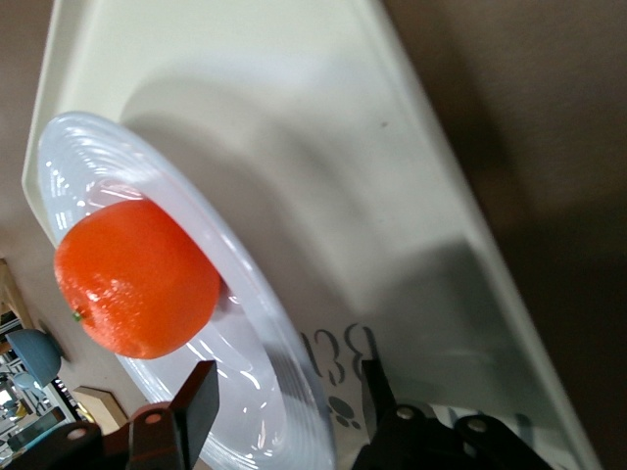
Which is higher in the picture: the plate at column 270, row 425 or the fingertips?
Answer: The fingertips.
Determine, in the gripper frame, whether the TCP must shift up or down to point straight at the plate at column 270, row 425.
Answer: Down.
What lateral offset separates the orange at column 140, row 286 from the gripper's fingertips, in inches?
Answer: 2.3 in to the left.
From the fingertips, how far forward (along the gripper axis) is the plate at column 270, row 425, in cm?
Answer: Around 2.3 cm.
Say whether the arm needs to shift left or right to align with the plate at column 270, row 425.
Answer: Left.
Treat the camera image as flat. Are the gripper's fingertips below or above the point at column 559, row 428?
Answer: Above.
